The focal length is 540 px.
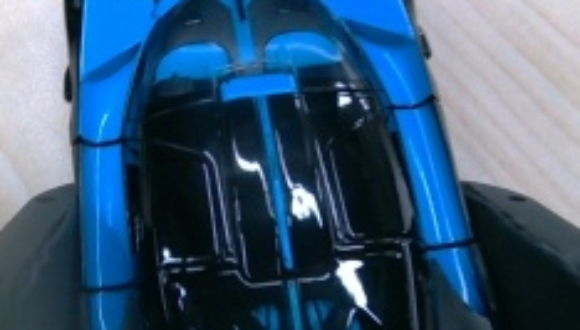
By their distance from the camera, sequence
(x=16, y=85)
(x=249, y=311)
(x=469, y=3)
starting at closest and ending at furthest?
(x=249, y=311)
(x=16, y=85)
(x=469, y=3)

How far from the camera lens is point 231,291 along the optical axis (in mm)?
70

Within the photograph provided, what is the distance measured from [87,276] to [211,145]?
2.6cm

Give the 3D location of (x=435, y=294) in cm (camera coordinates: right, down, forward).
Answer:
(2.0, 1.8, 7.7)

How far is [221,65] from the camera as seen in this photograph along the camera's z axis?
7.8cm

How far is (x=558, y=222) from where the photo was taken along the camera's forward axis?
0.08 metres

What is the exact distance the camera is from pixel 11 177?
4.26 inches

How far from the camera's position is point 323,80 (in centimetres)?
7.9

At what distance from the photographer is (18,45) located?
12.1 centimetres

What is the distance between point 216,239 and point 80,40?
39 mm

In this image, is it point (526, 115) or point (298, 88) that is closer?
point (298, 88)

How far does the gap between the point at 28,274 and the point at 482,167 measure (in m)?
0.09

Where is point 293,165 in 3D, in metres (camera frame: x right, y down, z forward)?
(0.000, 0.000, 0.074)

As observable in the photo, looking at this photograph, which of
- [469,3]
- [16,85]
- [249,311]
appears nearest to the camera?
[249,311]

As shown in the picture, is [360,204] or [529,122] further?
[529,122]

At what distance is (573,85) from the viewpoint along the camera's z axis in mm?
130

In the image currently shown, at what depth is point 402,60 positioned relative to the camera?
85mm

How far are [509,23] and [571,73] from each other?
0.02 metres

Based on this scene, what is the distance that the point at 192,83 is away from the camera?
0.253ft

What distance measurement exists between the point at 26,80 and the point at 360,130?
0.08m

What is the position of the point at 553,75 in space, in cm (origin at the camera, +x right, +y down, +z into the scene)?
(5.9, -2.0, 13.1)

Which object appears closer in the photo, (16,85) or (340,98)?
(340,98)
